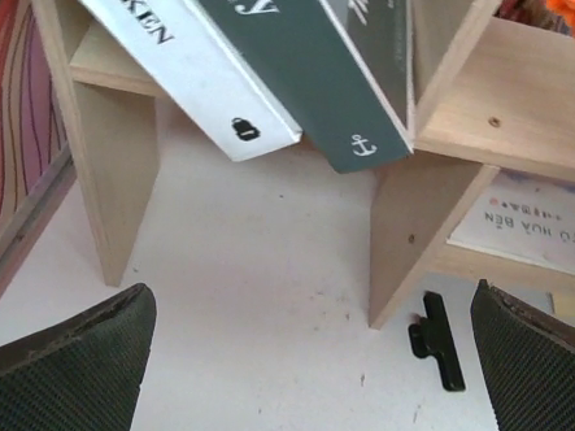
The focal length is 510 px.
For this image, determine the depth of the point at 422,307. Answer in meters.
The depth is 0.510 m.
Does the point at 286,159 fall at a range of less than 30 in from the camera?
yes
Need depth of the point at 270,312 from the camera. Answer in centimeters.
About 48.2 cm.
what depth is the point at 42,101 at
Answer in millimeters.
Roughly 554 mm.
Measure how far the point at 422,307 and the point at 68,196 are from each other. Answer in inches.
About 14.7 in apart.
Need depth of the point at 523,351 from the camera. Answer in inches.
Somewhere near 4.2 in.
